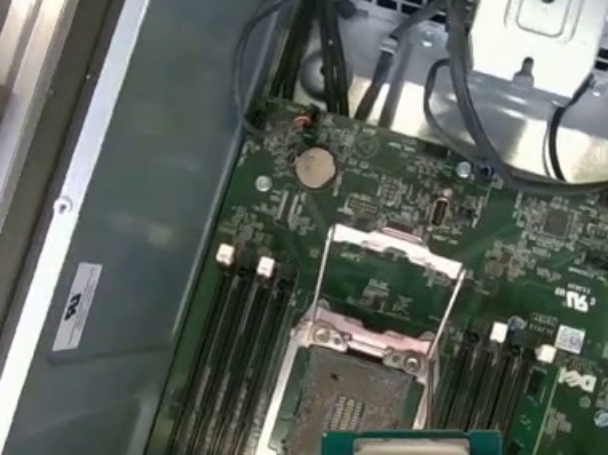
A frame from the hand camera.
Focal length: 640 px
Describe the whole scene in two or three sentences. The view looks down into an open metal computer chassis holding a green circuit board with a processor socket, memory slots on both sides and a round coin-cell battery. A metal frame is raised above the socket, and a green-edged chip with a pale metal top is at the bottom edge of the image. Dark cables run across the top of the chassis.
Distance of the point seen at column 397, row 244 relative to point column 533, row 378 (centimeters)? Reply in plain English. They're about 9.2 centimetres apart.
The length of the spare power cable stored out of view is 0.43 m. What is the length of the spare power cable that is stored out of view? The spare power cable is 0.43 m long.
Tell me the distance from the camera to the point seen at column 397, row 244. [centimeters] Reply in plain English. I'd estimate 31.3 centimetres.
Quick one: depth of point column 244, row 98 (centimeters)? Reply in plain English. Its depth is about 32.0 centimetres.
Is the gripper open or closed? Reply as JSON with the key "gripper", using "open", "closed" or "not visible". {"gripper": "not visible"}
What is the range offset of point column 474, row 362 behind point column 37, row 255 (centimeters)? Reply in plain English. Depth difference is 11.9 centimetres.
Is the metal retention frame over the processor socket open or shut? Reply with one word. Open
